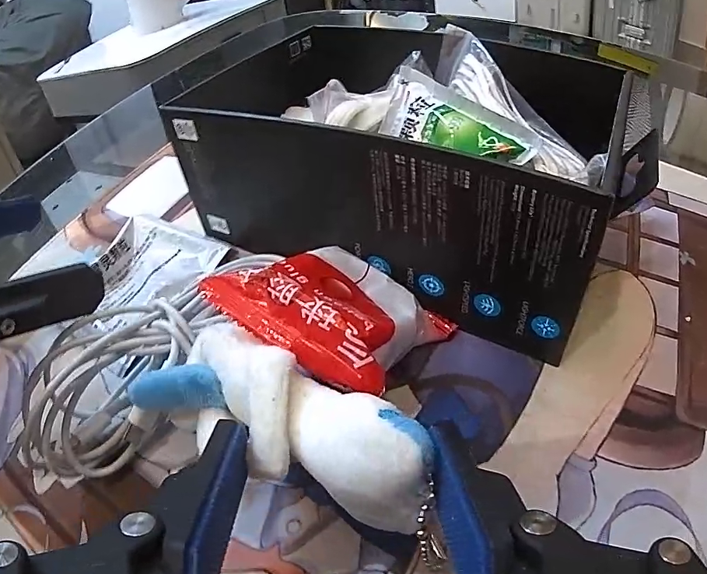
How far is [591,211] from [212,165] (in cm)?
14.6

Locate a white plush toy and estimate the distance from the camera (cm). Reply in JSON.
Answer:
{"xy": [345, 439], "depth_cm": 10.7}

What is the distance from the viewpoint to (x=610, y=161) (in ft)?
0.396

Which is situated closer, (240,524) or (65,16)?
(240,524)

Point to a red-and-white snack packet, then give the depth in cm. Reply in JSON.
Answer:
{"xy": [322, 315], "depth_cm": 13.7}

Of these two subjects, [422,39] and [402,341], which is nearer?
[402,341]

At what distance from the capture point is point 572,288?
5.29 inches

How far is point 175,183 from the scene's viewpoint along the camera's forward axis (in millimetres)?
279

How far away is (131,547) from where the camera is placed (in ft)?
0.210

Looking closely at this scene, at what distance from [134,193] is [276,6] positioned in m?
1.180

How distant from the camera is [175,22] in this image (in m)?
1.149

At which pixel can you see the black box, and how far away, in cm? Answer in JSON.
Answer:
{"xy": [392, 198], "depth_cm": 15.1}

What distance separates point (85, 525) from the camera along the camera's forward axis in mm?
131

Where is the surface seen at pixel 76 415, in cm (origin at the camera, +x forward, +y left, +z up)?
(16.4, 11.1, -5.1)

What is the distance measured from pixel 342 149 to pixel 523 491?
121 mm

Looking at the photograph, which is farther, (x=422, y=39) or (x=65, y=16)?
(x=65, y=16)

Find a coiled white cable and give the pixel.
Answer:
[96, 369]

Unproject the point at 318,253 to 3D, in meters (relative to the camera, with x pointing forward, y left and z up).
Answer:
(0.165, 0.012, 0.012)

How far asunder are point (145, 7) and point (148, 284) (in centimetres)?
126.5

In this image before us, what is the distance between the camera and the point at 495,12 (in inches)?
64.90

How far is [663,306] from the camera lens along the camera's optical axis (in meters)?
0.173
